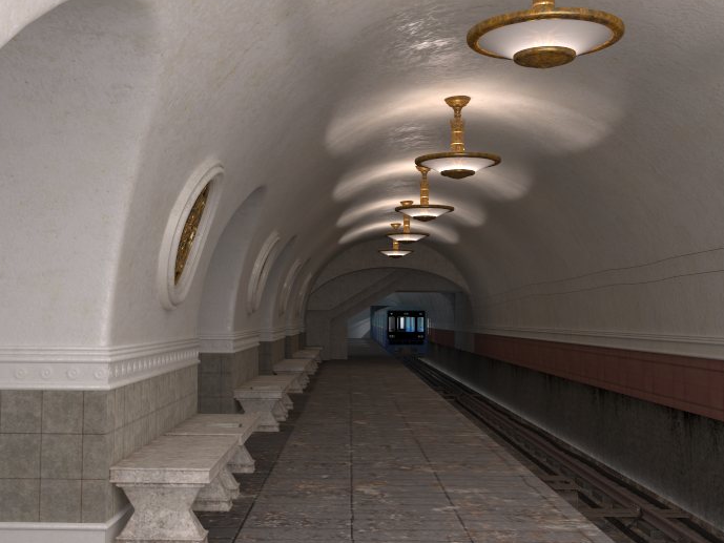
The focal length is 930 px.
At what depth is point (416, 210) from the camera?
15511 millimetres

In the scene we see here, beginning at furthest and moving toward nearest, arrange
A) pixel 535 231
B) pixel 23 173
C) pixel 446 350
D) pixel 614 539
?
pixel 446 350, pixel 535 231, pixel 614 539, pixel 23 173

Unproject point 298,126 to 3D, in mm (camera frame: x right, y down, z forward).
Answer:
(-626, -1438, 9203)

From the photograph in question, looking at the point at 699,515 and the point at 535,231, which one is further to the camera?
the point at 535,231

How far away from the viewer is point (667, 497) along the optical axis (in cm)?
1263

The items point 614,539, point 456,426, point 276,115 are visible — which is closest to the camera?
point 276,115

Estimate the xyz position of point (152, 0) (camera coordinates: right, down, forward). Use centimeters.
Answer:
(-97, -125, 425)

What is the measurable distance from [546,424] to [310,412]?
25.8 feet

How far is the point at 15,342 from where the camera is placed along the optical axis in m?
5.52

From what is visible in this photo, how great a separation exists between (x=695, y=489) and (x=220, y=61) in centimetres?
868

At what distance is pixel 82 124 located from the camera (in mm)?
5149

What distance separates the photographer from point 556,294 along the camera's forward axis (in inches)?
723

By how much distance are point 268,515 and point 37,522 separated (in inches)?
69.1

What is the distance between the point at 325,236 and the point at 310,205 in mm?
6424

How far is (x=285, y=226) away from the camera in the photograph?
13936 mm

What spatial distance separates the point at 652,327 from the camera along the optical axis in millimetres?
12905

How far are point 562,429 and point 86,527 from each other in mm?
14500

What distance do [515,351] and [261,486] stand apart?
16.3m

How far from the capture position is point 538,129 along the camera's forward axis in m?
11.9

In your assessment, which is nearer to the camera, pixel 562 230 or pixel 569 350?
pixel 562 230

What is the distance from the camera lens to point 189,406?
8.39 meters

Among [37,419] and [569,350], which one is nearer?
[37,419]

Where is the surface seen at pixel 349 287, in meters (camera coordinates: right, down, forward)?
(-0.43, 0.52, 31.02)
